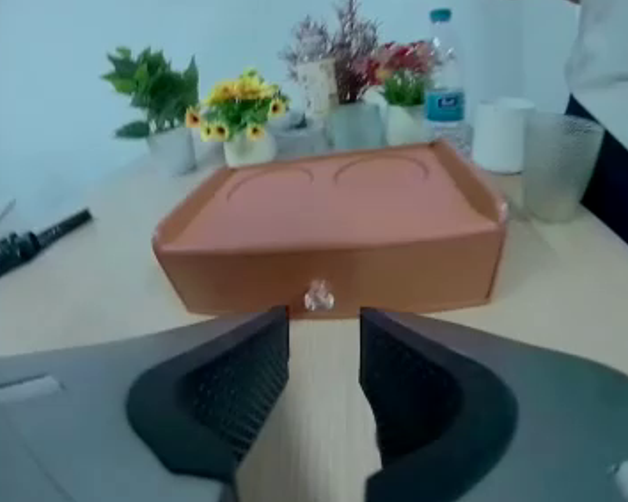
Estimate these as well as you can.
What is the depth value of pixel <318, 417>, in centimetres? Looks like 16.1 centimetres.
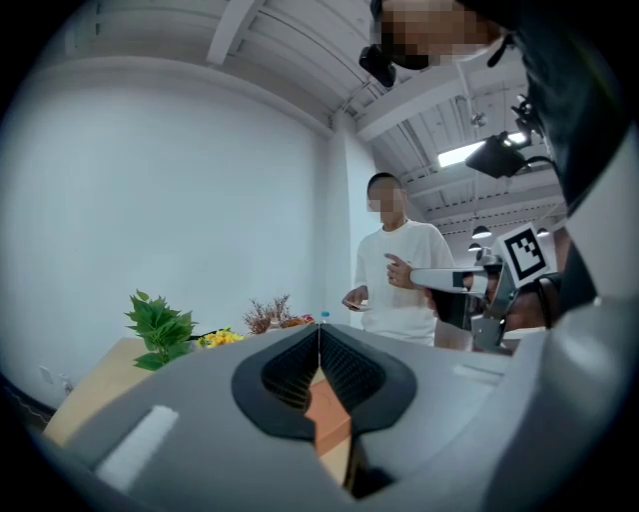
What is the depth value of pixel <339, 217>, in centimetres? Looks like 135.5 centimetres.
